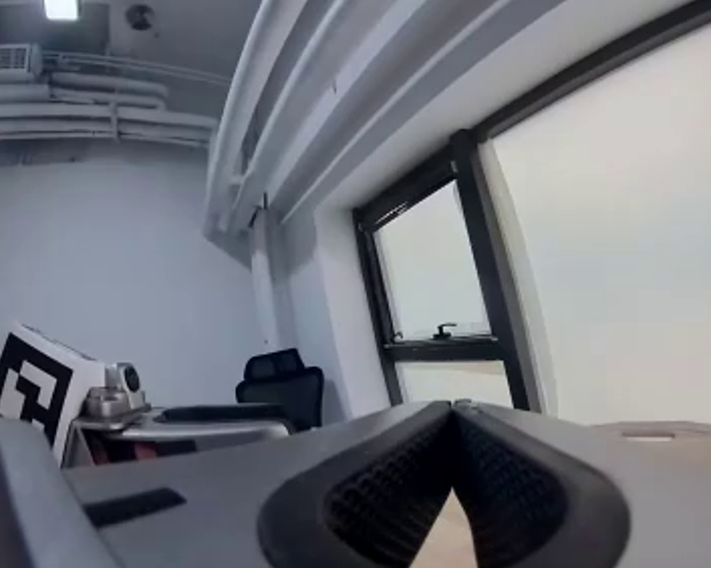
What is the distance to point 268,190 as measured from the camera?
2.102 metres

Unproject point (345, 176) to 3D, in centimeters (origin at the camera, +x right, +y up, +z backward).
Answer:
(-6.3, 51.2, -143.8)

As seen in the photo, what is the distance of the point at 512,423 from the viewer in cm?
8.5

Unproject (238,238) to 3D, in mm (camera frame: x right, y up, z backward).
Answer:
(-974, 357, -2578)

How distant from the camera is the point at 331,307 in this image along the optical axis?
175.5cm

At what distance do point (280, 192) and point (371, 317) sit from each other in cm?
102.9

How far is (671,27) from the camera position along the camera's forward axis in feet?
1.172

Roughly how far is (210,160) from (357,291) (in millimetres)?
1464

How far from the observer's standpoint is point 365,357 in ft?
5.871

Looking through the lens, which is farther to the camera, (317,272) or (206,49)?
(206,49)

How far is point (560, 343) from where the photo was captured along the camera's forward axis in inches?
36.46

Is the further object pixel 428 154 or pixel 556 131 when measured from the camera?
pixel 428 154

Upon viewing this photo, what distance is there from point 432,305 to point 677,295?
42.86 inches

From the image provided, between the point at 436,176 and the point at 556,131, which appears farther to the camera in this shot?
the point at 436,176

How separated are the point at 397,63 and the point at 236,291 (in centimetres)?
205.4

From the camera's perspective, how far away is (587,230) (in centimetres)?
77.9

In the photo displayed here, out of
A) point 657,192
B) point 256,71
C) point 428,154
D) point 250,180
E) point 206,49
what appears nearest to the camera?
point 657,192

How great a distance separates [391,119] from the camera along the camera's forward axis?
3.542ft

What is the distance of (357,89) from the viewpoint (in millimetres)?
1114

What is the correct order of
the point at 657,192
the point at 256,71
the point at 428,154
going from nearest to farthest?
the point at 657,192 → the point at 256,71 → the point at 428,154

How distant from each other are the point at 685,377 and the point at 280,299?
7.693 feet

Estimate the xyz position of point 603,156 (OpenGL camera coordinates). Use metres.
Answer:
(0.750, 0.400, -0.684)

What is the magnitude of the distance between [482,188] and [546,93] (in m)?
0.428
